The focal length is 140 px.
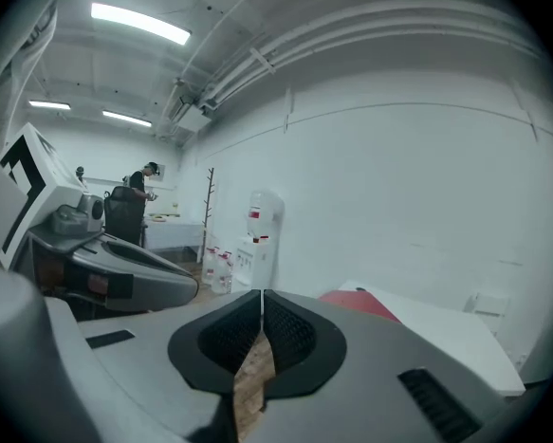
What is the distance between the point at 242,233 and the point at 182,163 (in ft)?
11.57

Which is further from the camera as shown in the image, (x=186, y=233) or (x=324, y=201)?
(x=186, y=233)

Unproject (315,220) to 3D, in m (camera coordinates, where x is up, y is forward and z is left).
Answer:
(0.007, 1.190, -0.328)

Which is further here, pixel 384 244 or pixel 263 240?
pixel 263 240

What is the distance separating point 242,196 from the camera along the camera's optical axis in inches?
69.65

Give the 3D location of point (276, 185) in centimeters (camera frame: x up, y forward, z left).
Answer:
(37.4, 145.6, -0.2)

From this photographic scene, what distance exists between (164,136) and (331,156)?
4448mm

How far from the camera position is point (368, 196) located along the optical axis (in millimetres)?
946

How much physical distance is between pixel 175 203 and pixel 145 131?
2.29m

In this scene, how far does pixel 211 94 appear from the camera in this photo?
1503 millimetres

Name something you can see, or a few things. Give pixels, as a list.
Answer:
- person [138,179]

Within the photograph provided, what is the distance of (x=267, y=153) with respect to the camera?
1.57 metres

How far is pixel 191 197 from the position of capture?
2853mm

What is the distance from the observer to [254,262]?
47.12 inches

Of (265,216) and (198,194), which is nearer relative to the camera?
(265,216)

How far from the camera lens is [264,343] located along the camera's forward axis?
1.06 metres

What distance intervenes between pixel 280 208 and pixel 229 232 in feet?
2.91

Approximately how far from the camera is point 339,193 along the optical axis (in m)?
1.08
